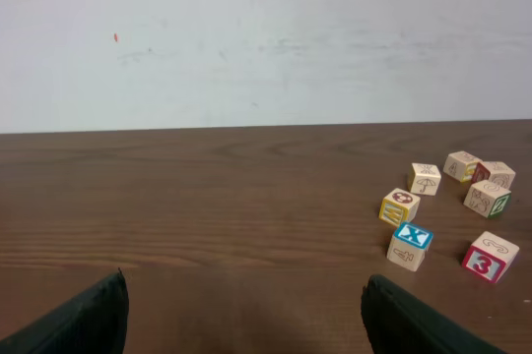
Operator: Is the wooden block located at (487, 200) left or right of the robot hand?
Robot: Right
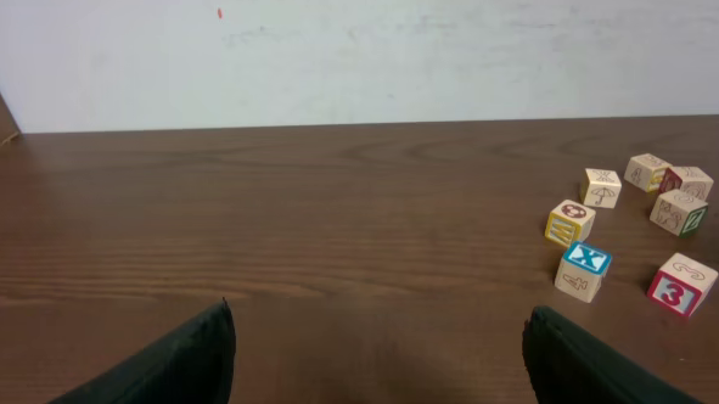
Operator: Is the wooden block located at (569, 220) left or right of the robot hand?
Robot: Right
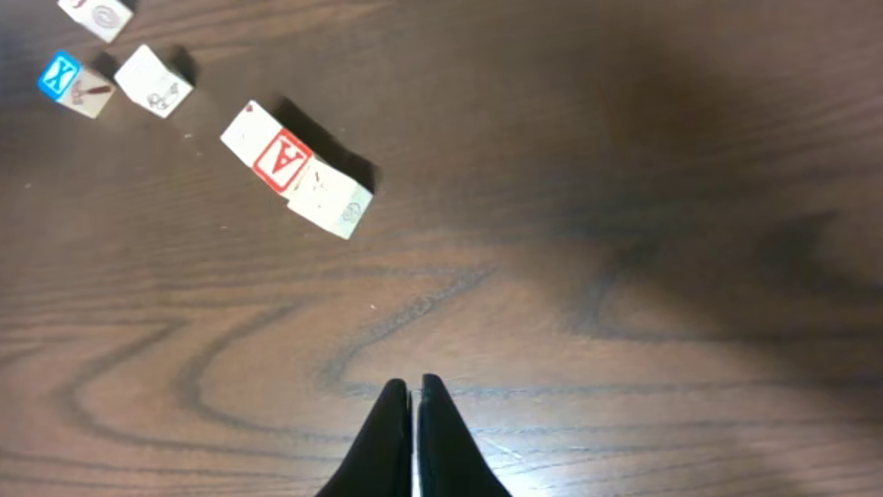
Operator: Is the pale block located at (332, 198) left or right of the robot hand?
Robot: Left
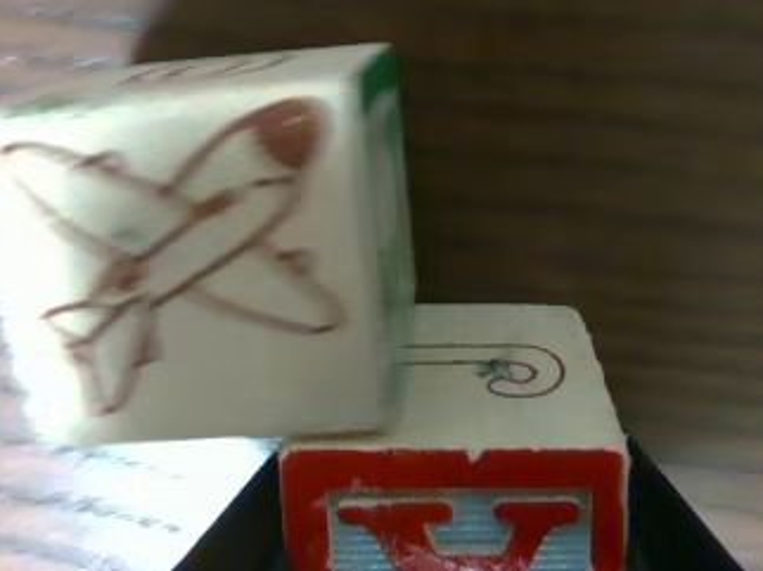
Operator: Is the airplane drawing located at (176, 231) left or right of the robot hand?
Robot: Left
